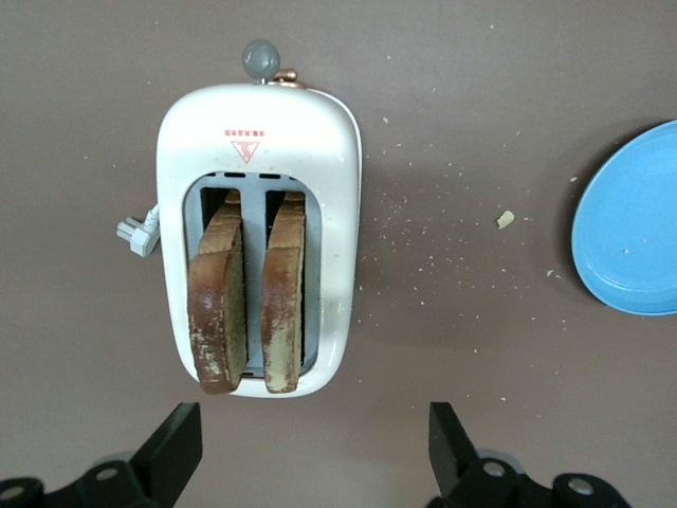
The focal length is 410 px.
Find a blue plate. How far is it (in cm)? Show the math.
Pixel: (624, 237)
Edges: (624, 146), (624, 310)
Apparent size = 310 − 146 = 164 px
True size ≈ 17.2 cm
Distance from the camera = focal length × true size ÷ apparent size = 410 × 17.2 ÷ 164 = 43.0 cm
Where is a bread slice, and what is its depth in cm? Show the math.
Pixel: (282, 267)
Edges: (261, 292), (300, 293)
Apparent size = √((300 − 261)² + (293 − 292)²) = 39 px
True size ≈ 2.1 cm
Distance from the camera = focal length × true size ÷ apparent size = 410 × 2.1 ÷ 39 = 22.1 cm
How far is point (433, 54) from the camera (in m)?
0.37
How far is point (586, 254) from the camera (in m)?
0.42
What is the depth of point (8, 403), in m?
0.52
